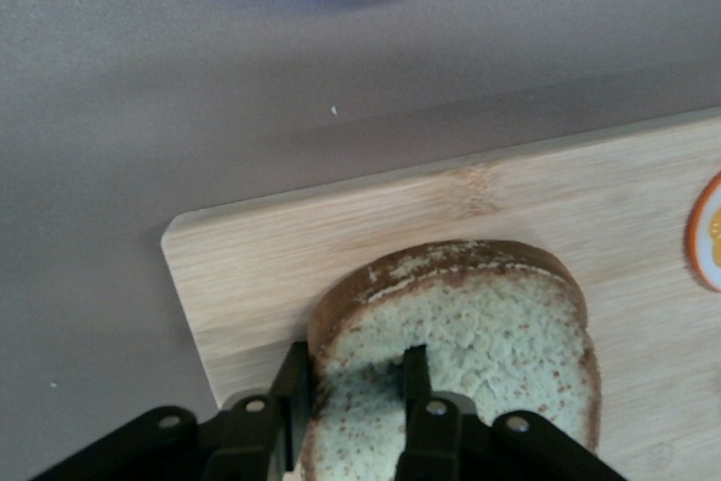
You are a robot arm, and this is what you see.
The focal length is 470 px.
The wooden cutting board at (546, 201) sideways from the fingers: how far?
6.4 cm to the right

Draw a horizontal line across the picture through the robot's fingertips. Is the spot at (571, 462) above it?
no

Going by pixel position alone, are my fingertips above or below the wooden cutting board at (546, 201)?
below

